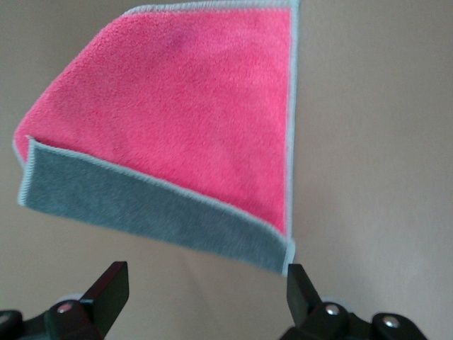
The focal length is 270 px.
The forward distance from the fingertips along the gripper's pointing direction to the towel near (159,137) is 66 millimeters.
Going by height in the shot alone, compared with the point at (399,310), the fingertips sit higher.
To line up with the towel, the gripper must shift left.
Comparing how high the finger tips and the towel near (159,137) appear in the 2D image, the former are lower.
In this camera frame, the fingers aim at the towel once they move up.
